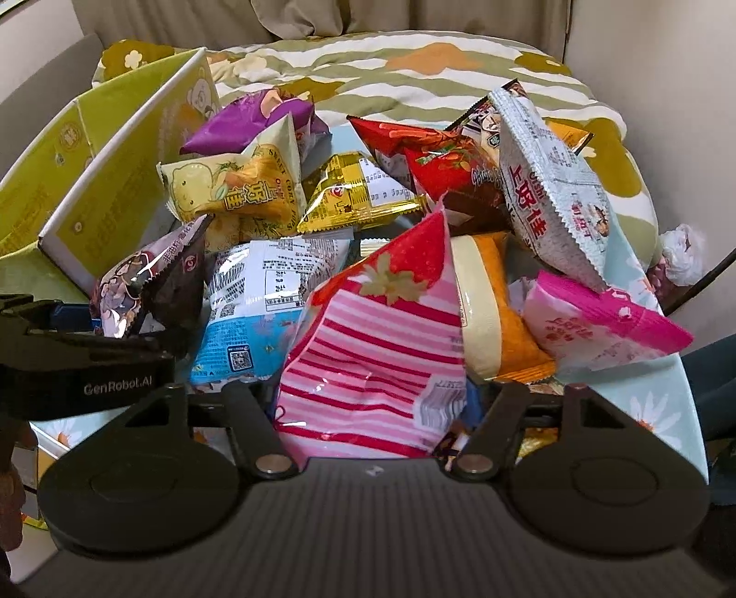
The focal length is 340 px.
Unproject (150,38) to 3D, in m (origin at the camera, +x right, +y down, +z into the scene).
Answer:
(-1.032, -1.154, 1.021)

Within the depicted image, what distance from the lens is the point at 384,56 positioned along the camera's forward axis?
2.830ft

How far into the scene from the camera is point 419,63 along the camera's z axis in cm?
81.3

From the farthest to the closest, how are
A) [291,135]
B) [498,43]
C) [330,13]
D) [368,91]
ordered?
[330,13], [498,43], [368,91], [291,135]

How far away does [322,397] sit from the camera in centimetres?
9.6

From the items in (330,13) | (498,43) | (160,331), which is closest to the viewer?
(160,331)

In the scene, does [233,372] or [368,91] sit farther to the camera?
[368,91]

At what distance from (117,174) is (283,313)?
0.187 metres

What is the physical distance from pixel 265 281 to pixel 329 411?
96 millimetres

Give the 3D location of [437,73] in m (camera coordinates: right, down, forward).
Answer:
(0.172, -0.564, 0.775)

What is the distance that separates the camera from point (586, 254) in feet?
0.453

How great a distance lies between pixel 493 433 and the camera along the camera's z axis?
0.068 m

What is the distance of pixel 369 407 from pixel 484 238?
13.8 cm

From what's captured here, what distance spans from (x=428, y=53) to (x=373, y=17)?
1.445 ft

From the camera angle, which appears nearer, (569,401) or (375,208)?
(569,401)

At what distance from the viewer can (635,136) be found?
72.3 cm

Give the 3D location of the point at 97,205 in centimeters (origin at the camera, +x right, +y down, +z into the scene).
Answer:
(-19.9, -5.8, 18.5)

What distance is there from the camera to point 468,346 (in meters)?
0.167

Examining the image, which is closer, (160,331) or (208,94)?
(160,331)

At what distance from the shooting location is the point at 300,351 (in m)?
0.100

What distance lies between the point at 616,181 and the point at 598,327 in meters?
0.578

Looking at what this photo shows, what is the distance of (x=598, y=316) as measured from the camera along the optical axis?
0.138 meters
